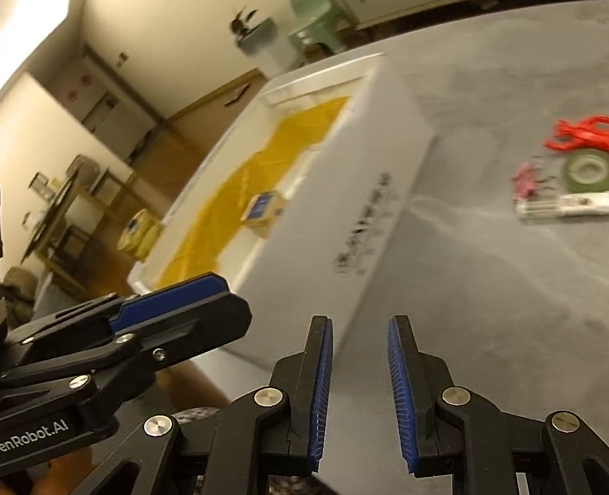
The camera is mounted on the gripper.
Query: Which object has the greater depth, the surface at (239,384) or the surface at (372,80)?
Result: The surface at (239,384)
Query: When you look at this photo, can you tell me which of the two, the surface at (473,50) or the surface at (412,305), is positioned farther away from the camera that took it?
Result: The surface at (473,50)
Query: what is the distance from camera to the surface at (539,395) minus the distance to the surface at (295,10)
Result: -182.5 centimeters
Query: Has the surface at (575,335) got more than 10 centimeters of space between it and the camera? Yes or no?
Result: Yes
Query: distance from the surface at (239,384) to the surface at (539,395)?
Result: 29.8 centimeters
